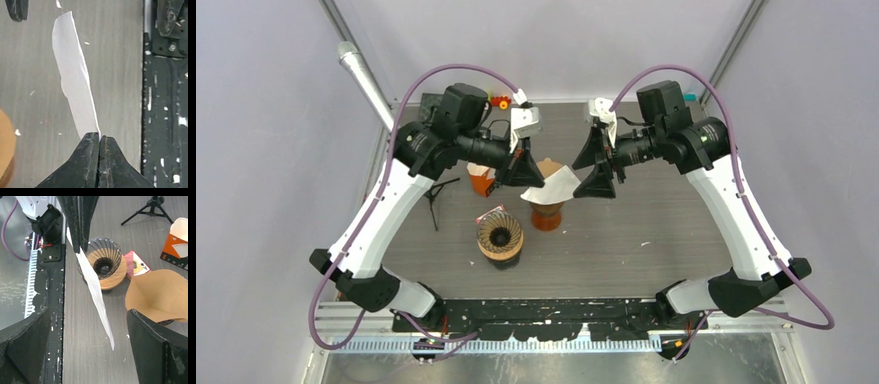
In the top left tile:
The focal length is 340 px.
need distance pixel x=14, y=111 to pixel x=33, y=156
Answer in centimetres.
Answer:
Around 7.4 centimetres
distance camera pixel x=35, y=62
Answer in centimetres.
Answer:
Around 53.7 centimetres
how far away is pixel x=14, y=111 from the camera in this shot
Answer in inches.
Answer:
Around 20.1 inches
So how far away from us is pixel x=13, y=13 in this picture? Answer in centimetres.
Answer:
Around 16.4 centimetres
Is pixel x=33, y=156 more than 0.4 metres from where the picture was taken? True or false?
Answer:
True
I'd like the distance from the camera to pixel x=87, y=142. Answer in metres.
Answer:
Around 0.128 metres
